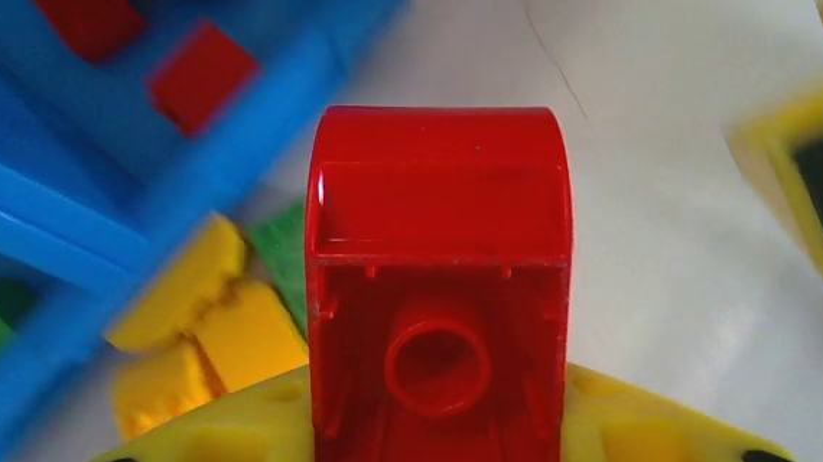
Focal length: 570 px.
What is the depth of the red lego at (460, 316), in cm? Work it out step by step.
Physical size ≈ 3.2 cm
Opposite edges: (307, 314), (567, 318)
Size in pixels = √((567 - 307)² + (318 - 314)²) = 260 px
Distance = focal length · physical size / size in pixels = 570 · 3.2 / 260 = 7.0 cm
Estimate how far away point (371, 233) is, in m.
0.069
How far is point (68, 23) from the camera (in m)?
0.251
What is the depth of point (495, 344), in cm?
7.2
